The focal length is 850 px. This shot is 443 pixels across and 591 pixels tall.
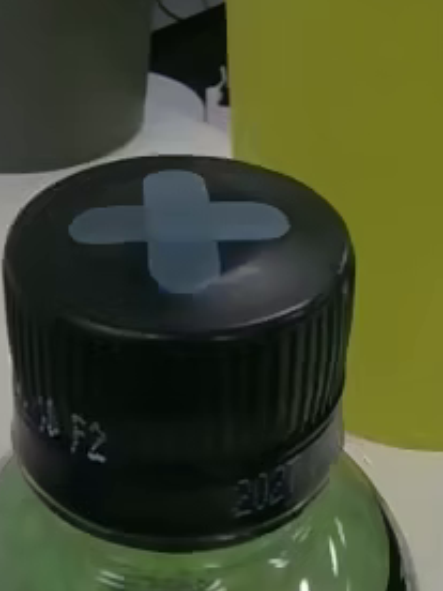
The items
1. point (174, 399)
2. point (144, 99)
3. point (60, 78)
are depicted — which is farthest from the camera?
point (144, 99)

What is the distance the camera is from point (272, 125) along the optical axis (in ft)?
0.964

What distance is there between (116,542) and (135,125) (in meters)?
0.496

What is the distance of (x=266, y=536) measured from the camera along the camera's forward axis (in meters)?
0.078

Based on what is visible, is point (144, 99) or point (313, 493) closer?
point (313, 493)

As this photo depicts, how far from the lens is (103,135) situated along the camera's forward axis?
0.525 metres

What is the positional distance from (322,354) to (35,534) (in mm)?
34

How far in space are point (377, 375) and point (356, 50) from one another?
0.120 metres

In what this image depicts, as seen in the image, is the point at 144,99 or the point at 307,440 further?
the point at 144,99

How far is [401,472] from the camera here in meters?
0.328

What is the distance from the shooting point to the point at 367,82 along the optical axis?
25.6 cm

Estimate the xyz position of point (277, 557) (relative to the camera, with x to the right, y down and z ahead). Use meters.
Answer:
(0.005, 0.025, 0.080)

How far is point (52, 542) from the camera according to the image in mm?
79

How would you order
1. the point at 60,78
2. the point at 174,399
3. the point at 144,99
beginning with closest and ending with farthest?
the point at 174,399 → the point at 60,78 → the point at 144,99

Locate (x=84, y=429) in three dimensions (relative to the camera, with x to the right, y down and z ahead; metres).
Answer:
(-0.011, 0.011, 0.069)

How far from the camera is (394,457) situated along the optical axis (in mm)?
335

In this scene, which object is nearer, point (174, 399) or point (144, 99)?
point (174, 399)

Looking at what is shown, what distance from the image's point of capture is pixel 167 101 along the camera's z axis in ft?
1.962

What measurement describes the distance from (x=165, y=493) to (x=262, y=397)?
0.47 inches

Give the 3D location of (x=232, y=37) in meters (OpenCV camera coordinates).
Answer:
(0.003, -0.087, 0.308)

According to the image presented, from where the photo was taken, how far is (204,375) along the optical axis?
6.4 cm

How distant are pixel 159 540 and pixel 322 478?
1.7cm

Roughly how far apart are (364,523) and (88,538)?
3.1 centimetres
